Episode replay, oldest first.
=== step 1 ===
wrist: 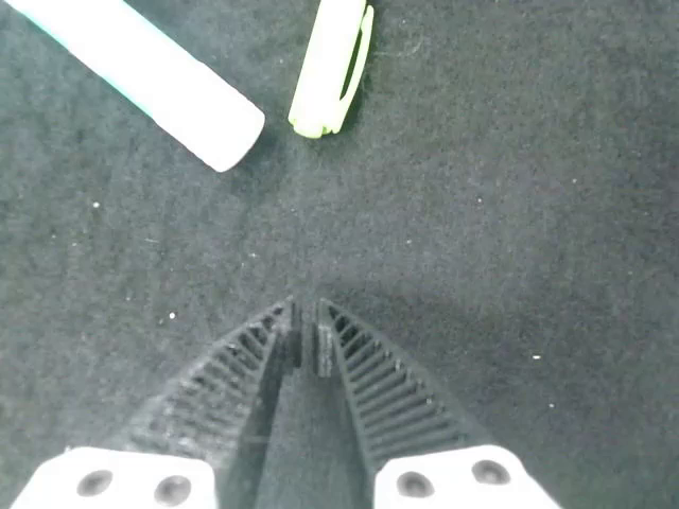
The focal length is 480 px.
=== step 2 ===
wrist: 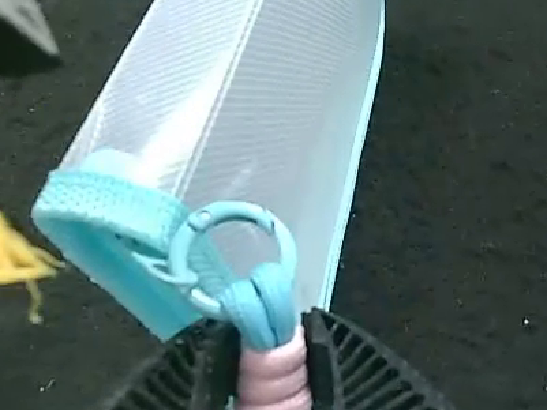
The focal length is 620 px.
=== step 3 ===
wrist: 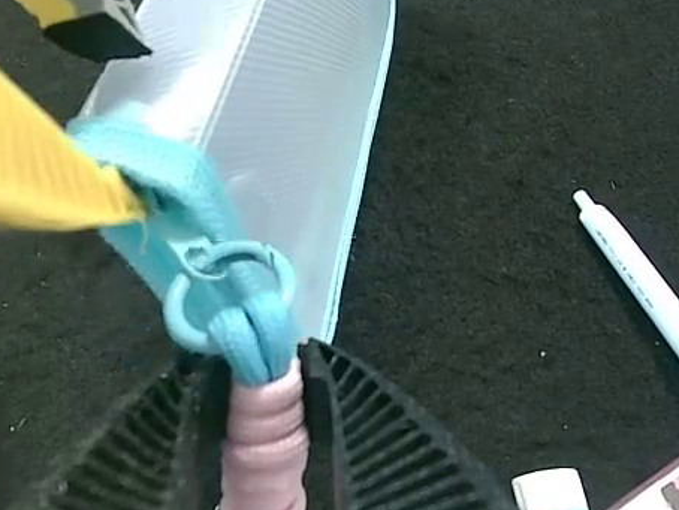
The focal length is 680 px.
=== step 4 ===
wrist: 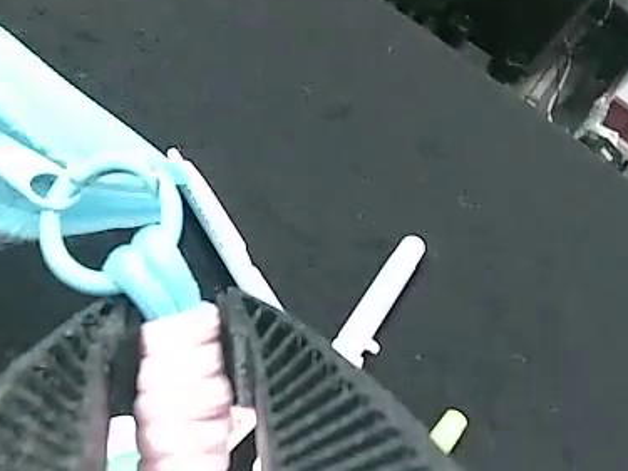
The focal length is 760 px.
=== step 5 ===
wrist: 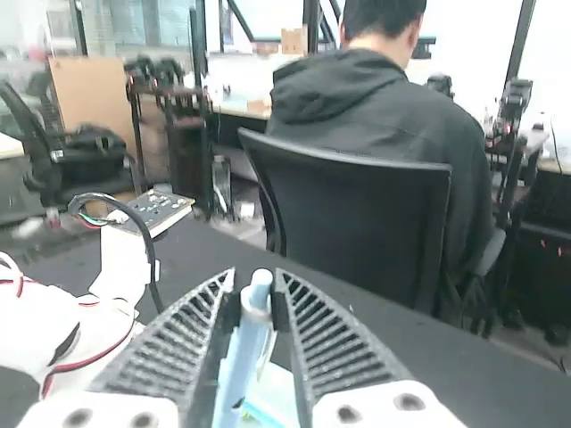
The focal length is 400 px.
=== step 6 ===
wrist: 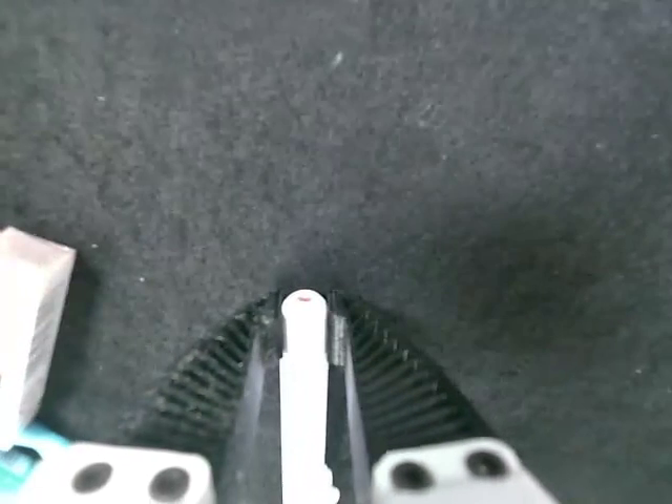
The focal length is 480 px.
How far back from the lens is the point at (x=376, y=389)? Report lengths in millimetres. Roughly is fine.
98 millimeters

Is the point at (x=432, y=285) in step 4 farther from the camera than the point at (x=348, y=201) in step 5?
no

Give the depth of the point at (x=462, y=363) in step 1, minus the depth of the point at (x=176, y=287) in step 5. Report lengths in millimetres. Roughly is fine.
-421 millimeters

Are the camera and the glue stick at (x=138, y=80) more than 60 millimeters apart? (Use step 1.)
yes

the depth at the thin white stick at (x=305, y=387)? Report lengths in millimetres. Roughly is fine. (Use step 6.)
130 millimeters

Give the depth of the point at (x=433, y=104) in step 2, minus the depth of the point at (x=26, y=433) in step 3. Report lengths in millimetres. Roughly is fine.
76 millimeters

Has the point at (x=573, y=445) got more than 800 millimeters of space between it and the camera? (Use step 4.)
no

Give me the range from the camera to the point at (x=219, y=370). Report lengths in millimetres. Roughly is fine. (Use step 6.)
101 millimeters

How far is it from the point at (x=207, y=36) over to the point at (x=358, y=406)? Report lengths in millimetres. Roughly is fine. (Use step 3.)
110 millimeters

